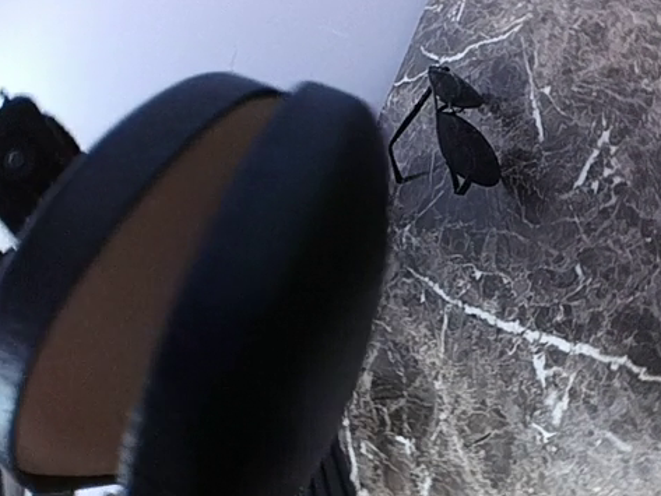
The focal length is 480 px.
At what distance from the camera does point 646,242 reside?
0.631 ft

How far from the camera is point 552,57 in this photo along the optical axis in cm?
30.1

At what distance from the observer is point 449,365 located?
12.46 inches

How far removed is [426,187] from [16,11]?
0.618 m

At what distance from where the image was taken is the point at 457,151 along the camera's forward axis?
12.29 inches

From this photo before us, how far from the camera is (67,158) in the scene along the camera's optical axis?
0.157 metres

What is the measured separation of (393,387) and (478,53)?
1.028 feet

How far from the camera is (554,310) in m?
0.240

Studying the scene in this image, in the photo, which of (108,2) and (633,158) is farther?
(108,2)

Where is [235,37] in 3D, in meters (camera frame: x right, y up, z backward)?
(-0.132, 0.293, -0.615)

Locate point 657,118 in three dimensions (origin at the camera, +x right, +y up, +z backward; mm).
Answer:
(167, 70, -201)

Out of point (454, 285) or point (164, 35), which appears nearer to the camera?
point (454, 285)

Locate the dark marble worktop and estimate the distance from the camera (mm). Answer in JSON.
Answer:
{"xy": [579, 368], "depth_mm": 209}

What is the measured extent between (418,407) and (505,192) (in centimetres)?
16.8

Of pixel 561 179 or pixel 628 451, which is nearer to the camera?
pixel 628 451

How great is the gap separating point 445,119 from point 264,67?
38.9 cm

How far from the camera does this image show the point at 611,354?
0.633ft

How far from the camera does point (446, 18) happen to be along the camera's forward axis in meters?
0.512
